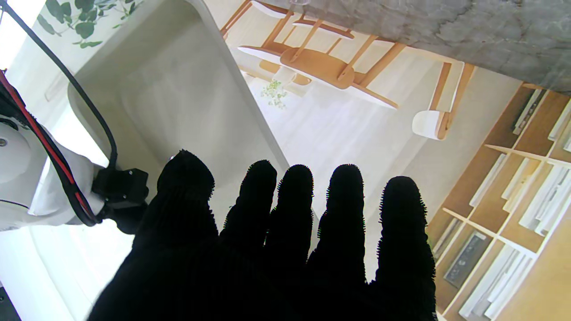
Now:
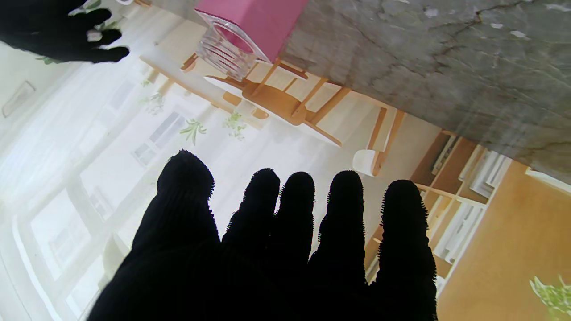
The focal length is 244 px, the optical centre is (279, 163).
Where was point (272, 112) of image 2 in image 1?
[315, 77]
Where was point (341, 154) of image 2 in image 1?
[397, 117]
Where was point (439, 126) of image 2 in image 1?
[520, 79]
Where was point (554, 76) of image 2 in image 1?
out of view
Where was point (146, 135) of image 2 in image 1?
hidden
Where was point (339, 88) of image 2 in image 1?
[391, 45]
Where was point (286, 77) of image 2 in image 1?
[329, 38]
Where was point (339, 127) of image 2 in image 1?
[395, 86]
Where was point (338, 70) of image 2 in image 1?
[393, 19]
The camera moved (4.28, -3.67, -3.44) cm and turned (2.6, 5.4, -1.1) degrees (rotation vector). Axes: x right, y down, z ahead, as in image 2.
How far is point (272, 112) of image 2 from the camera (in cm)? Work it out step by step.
In image 1: (315, 77)
Lens distortion: small
With the camera's turn undone = (315, 77) rotated by (-2.6, -5.4, 1.1) degrees = (293, 90)
Disparity in y = 90 - 112 = -22 px
Pixels from centre = 90 - 163 = -73 px
Depth = (focal length * move down - pixels from centre * move ahead) / disparity = (244 * (-3.67) - (-73) * (-3.44)) / (-22) = (-895.48 - 251.12) / (-22) = -1146.6 / (-22) = 52.1 cm
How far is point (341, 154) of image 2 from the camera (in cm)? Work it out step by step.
In image 1: (397, 117)
Lens distortion: small
With the camera's turn undone = (397, 117) rotated by (-2.6, -5.4, 1.1) degrees = (370, 132)
Disparity in x = 370 - 341 = 29 px
Pixels from centre = 370 - 279 = 91 px
Depth = (focal length * move right - pixels from centre * move ahead) / disparity = (244 * 4.28 - 91 * (-3.44)) / 29 = (1044.32 - (-313.04)) / 29 = 1357.36 / 29 = 46.8 cm
